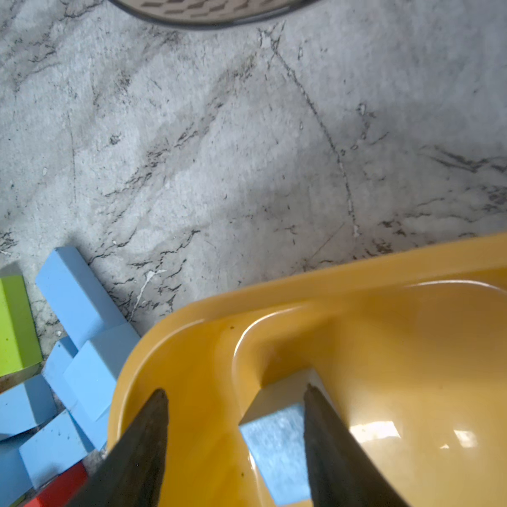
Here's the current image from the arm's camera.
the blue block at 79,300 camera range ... 6.6 inches
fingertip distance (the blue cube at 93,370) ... 3.6 inches
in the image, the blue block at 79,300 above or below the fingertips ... above
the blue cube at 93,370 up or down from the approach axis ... down
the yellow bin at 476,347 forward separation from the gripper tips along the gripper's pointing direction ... 0.6 inches
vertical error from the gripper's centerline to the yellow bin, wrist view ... 0.4 inches up
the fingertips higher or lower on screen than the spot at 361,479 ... higher
